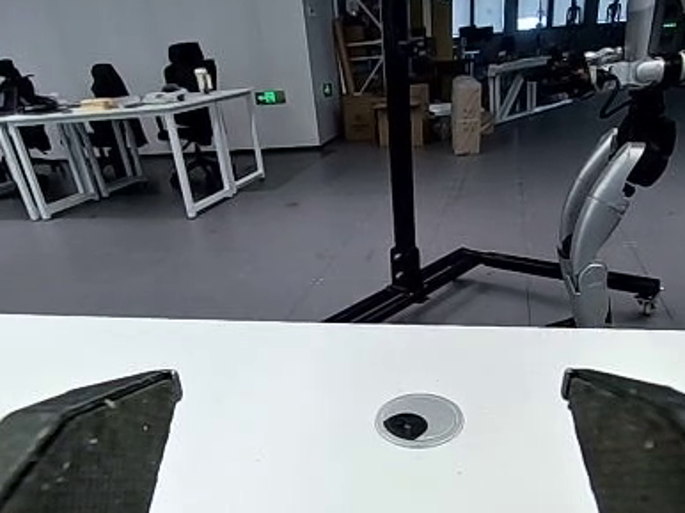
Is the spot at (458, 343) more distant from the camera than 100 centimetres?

No.

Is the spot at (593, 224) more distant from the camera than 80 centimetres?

Yes.

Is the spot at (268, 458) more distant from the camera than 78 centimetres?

No.

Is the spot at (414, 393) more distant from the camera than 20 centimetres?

Yes.

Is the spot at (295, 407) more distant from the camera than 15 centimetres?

Yes.

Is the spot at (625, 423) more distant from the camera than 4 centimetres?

Yes.

